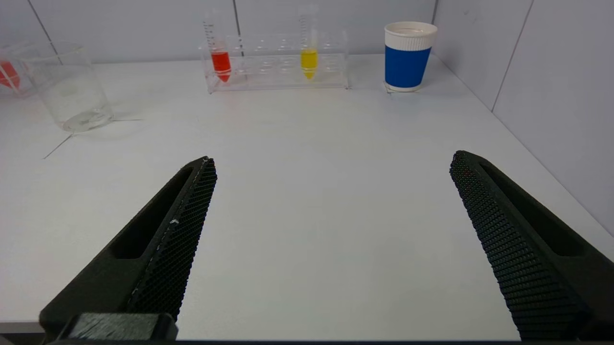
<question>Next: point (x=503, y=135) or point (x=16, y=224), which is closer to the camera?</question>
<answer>point (x=16, y=224)</answer>
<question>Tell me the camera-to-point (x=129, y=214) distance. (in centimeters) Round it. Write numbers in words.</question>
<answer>thirty-one centimetres</answer>
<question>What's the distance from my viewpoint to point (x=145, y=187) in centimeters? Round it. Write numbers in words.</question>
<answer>thirty-four centimetres</answer>
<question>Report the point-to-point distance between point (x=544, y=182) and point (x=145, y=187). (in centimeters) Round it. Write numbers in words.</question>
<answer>forty-two centimetres</answer>
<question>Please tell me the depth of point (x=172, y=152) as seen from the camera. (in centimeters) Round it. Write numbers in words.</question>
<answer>thirty-nine centimetres</answer>
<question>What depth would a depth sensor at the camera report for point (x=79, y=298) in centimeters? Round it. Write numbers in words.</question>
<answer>seven centimetres</answer>
